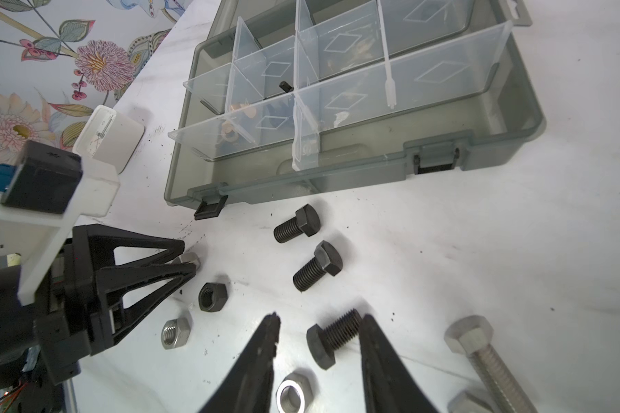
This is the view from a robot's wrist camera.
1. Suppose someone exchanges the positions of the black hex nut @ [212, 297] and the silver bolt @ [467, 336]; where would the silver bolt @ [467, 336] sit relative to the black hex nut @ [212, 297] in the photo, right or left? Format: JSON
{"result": "left"}
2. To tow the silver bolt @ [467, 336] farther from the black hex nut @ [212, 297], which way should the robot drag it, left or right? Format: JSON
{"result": "right"}
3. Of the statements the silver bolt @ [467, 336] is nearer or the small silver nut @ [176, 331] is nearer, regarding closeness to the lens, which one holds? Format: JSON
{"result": "the silver bolt is nearer"}
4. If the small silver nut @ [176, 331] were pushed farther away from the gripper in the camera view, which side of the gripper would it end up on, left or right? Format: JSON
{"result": "left"}
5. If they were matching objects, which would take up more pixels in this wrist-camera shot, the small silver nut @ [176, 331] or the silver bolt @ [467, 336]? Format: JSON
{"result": "the silver bolt"}
